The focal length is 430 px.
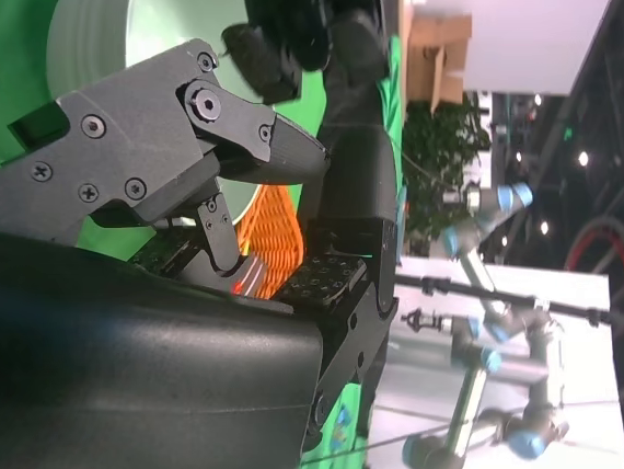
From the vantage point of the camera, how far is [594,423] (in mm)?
1680

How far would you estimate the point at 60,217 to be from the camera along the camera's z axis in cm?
9.0

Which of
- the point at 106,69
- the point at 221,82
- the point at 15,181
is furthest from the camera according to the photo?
the point at 221,82

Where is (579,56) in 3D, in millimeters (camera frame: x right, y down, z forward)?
(1544, -1027, 2369)

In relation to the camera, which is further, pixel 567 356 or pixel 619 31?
pixel 619 31

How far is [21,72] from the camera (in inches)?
10.02

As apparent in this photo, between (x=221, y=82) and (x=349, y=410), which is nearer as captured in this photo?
(x=221, y=82)

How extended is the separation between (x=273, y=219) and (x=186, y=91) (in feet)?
1.29

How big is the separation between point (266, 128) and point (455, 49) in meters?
2.50

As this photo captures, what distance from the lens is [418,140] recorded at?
4245 mm

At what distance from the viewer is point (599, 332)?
6.060 feet

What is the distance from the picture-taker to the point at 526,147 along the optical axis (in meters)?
5.54

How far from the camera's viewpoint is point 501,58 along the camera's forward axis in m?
2.48

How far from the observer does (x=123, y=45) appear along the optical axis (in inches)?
7.90

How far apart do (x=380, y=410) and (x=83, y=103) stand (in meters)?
2.01

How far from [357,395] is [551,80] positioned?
246.3 cm

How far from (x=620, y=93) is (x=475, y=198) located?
4365 mm

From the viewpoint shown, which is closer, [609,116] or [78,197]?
[78,197]

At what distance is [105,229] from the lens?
33.4cm

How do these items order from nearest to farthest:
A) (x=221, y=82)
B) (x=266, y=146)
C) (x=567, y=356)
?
(x=266, y=146) → (x=221, y=82) → (x=567, y=356)

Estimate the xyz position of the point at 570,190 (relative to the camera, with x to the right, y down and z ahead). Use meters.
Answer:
(3.327, -0.569, 5.320)

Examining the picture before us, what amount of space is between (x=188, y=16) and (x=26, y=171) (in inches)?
10.79

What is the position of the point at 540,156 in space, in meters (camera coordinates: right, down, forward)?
(3.021, -1.036, 5.496)
